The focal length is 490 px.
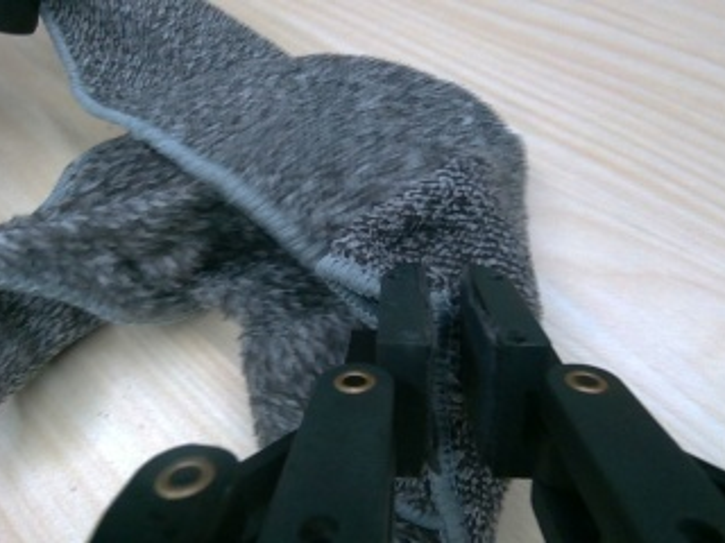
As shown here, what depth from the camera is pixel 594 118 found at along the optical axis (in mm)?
190

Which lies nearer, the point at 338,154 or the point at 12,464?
the point at 338,154

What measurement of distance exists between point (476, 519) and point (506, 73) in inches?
7.05

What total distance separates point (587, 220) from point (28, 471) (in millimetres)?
197

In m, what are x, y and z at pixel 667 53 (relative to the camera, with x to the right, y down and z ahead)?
(0.132, -0.095, 0.202)

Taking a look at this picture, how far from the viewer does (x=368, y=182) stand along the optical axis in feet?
0.400

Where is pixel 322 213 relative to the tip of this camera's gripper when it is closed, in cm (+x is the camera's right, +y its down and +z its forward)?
(-2.6, -2.2, 0.5)

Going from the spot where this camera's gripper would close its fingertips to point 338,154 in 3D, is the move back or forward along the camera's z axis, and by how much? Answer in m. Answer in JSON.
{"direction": "forward", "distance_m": 0.023}

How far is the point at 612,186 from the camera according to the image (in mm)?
175

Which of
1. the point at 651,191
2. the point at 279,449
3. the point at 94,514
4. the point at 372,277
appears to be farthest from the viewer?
the point at 651,191

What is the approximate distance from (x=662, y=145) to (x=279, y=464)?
18.6 cm

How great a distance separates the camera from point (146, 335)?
0.169m

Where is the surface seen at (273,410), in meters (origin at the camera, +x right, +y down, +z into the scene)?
(-0.021, 0.032, 0.116)

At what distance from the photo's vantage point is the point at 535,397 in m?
0.073

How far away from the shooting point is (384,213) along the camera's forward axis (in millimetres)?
110

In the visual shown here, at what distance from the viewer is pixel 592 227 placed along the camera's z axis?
0.169 m

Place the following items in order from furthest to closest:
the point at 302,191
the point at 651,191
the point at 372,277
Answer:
the point at 651,191 > the point at 302,191 > the point at 372,277

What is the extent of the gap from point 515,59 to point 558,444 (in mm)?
191

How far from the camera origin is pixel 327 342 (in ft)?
0.403

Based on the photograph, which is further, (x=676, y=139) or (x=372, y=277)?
(x=676, y=139)

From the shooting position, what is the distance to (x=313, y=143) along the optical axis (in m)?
0.140

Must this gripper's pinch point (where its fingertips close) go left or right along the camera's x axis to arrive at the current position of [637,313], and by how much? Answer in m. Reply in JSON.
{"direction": "right", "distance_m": 0.072}

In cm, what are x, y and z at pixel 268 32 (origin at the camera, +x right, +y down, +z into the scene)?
(-4.4, -11.2, 23.3)

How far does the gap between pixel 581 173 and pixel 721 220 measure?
0.051 meters

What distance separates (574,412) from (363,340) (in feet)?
0.137

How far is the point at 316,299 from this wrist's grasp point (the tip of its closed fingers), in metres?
0.039

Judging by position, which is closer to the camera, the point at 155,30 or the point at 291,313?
the point at 291,313
